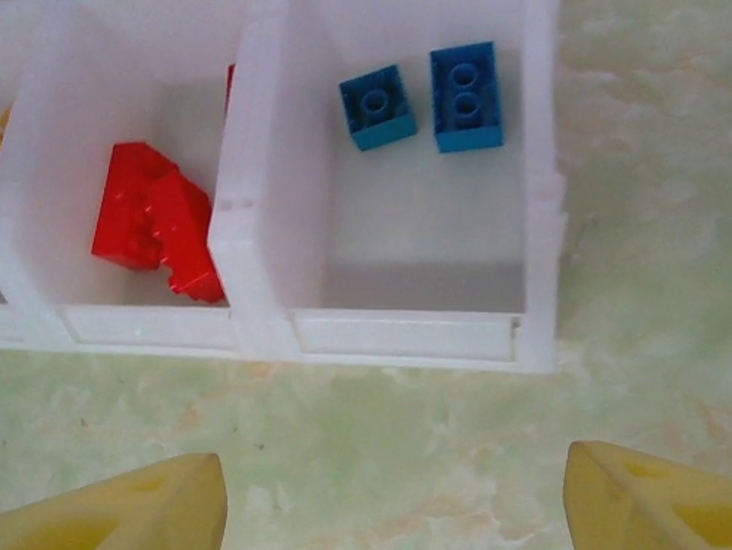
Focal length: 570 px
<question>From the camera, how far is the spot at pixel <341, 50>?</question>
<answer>Approximately 0.296 m</answer>
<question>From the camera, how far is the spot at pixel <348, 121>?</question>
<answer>Approximately 0.283 m</answer>
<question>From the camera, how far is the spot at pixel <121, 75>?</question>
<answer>Approximately 0.318 m</answer>
